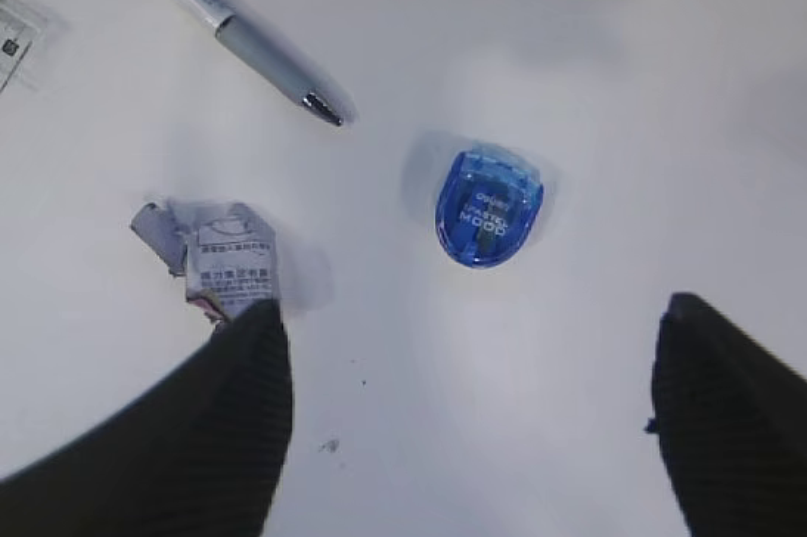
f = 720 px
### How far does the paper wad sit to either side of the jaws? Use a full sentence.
The side offset from the fingertips to the paper wad works out to 0.086 m to the left.

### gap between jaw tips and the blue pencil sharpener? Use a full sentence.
Distance from the claw tips to the blue pencil sharpener is estimated at 0.146 m.

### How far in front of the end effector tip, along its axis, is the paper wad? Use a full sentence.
Depth-wise, along the approach, the paper wad lies in front of the fingers by 0.128 m.

